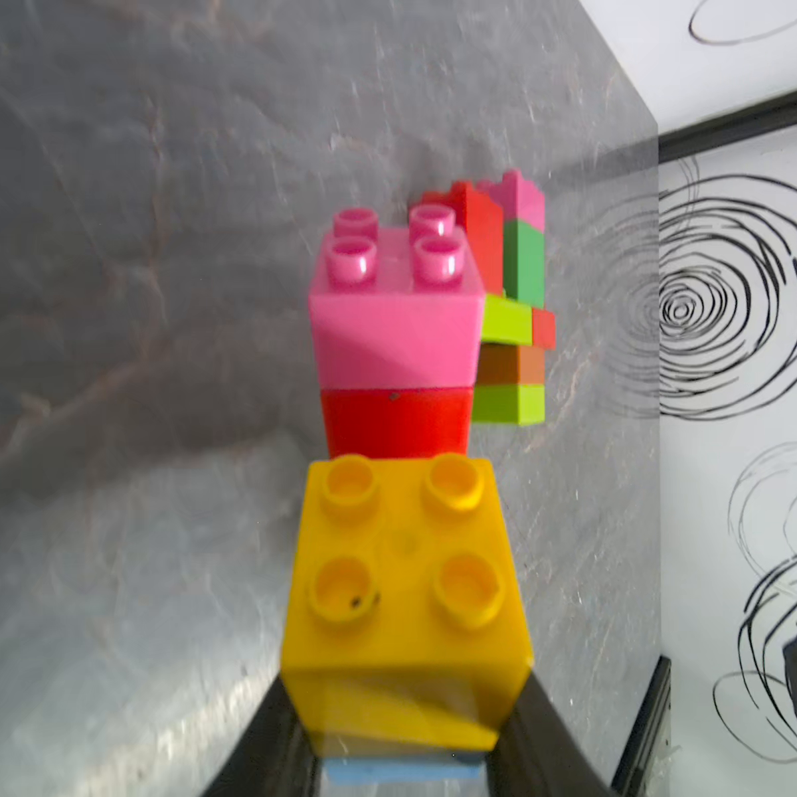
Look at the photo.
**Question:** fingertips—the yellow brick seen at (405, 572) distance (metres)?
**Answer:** about 0.037 m

